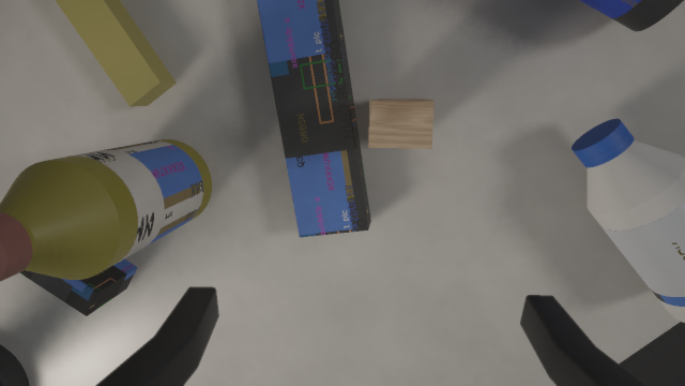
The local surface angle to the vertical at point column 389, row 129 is 90°.
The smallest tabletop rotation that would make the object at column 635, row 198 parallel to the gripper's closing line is 48°.
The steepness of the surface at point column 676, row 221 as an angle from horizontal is 2°.
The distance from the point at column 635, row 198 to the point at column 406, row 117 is 0.139 m.
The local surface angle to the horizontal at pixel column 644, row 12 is 65°.
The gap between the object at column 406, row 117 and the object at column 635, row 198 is 0.088 m.
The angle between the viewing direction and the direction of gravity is 15°.
